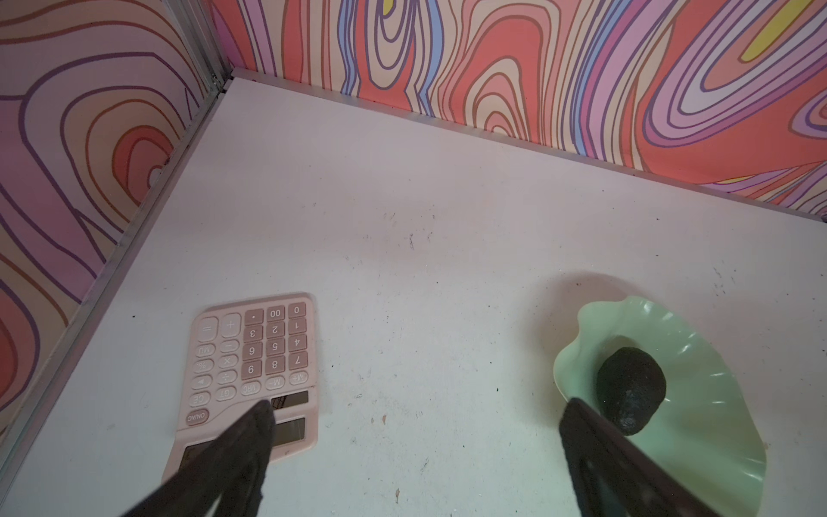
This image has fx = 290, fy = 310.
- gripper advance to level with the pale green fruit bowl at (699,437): 141mm
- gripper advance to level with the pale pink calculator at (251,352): 159mm
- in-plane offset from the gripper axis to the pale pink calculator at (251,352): 163mm to the left / 126mm down
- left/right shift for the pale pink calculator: 163mm to the left
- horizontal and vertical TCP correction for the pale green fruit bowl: 324mm to the right / 234mm down
